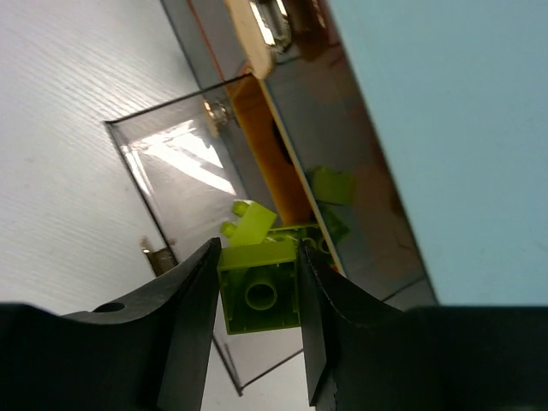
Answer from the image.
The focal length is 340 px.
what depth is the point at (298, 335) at ~14.0 in
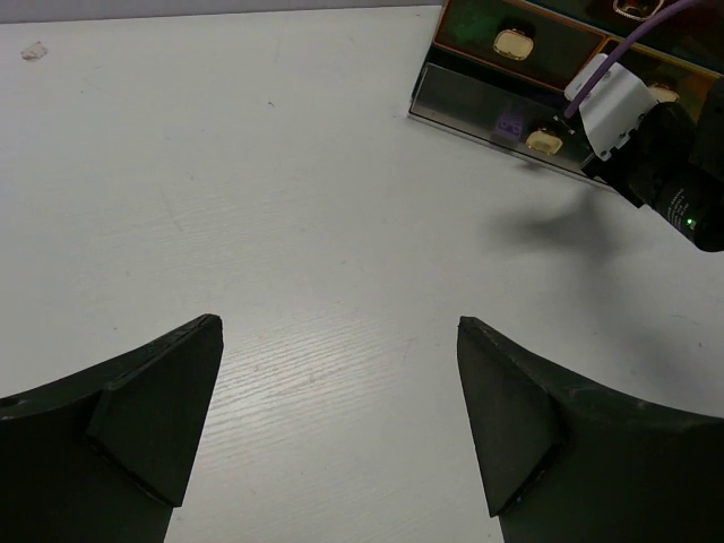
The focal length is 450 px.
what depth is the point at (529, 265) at ~19.2 in
